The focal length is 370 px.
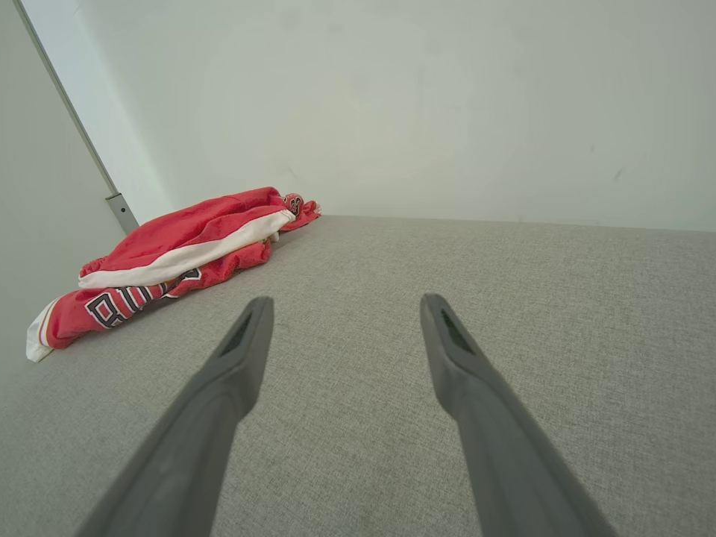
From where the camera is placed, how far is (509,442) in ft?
0.214

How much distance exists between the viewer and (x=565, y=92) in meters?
0.465

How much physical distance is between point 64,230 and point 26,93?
1.077 ft

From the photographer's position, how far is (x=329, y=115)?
0.676 m

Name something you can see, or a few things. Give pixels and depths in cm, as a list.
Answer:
- garment [168,261]: 38.4 cm

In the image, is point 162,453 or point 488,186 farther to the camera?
point 488,186

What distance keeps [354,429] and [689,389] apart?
0.173m

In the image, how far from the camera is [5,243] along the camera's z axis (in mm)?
847

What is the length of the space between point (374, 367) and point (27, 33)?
1187 mm

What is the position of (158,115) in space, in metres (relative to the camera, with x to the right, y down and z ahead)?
(-0.514, -0.394, 0.961)

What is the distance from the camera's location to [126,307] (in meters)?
0.371

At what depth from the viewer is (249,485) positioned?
0.621ft

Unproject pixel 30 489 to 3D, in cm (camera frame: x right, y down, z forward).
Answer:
(-23.6, 15.8, 24.0)

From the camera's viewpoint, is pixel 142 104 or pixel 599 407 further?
pixel 142 104

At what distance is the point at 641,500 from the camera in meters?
0.137

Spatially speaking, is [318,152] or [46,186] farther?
[46,186]

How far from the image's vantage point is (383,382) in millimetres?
223

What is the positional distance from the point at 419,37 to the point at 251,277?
0.415 meters
